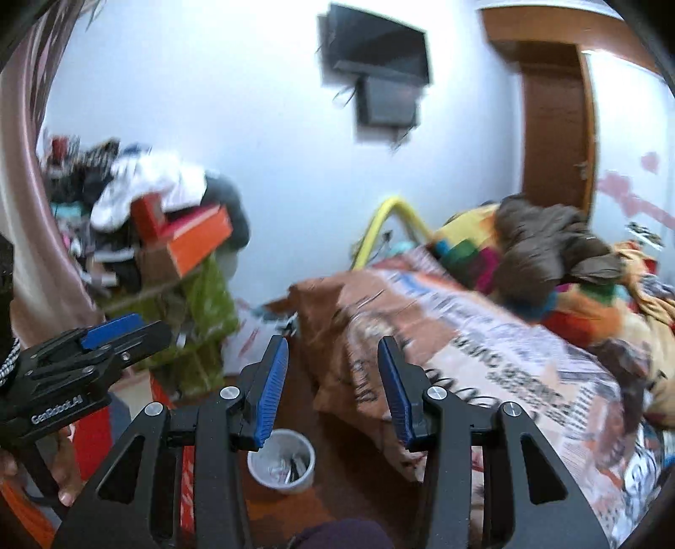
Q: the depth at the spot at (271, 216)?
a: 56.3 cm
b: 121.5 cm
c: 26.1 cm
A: b
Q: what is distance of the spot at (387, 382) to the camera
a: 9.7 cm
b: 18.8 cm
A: a
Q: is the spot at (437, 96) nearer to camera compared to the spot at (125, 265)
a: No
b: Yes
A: a
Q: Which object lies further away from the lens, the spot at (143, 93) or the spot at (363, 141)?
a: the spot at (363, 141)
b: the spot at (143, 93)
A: a
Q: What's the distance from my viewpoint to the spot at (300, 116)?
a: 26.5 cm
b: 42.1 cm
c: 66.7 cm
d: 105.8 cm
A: d
